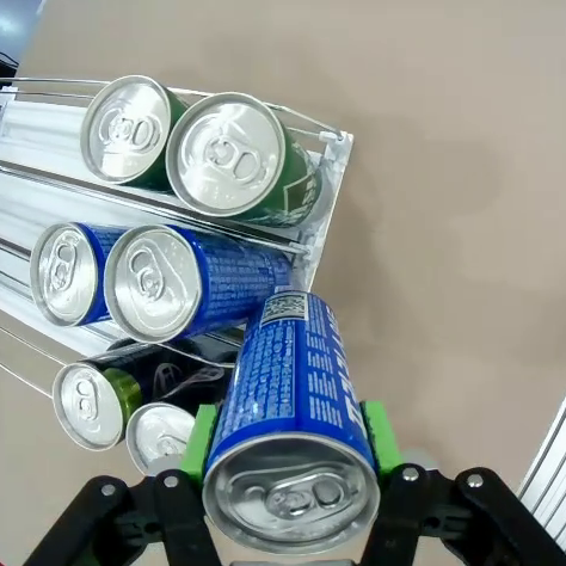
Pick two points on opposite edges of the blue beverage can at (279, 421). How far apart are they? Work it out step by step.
Actual span ≈ 4.2 cm
Endpoints: (217, 421), (363, 421)
Span in pixels = 363 - 217 = 146 px
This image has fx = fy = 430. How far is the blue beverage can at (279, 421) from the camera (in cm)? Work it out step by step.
Distance = focal length · actual span / span in pixels = 430 · 4.2 / 146 = 12.4 cm
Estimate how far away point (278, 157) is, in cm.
16.7
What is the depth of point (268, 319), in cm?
18.5
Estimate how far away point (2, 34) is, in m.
1.421
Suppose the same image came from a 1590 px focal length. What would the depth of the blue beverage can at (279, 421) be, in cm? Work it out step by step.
Distance = focal length · actual span / span in pixels = 1590 · 4.2 / 146 = 45.7 cm
